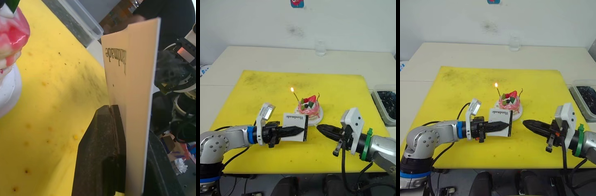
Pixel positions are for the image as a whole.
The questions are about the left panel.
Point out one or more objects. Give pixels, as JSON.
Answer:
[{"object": "box", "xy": [133, 102]}]

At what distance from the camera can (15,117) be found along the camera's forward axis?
0.153m

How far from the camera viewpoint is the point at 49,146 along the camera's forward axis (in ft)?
0.532

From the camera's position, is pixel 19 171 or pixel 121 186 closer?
pixel 121 186

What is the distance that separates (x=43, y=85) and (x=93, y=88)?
0.393 ft

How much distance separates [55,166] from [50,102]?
0.078 meters

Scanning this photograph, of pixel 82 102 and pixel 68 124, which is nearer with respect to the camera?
pixel 68 124

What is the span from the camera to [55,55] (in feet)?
0.906

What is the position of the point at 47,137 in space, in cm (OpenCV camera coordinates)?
(-5.3, 4.1, 16.6)

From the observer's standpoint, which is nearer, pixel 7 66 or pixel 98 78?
pixel 7 66

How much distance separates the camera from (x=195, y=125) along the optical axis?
0.277m

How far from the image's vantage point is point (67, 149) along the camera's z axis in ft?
0.585

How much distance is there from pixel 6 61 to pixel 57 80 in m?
0.119

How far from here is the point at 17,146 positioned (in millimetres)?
138

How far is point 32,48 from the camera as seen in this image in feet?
0.781

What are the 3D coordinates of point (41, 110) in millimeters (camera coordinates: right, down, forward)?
(-65, 14, 182)

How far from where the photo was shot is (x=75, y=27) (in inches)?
16.05

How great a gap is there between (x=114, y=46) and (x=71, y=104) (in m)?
0.167
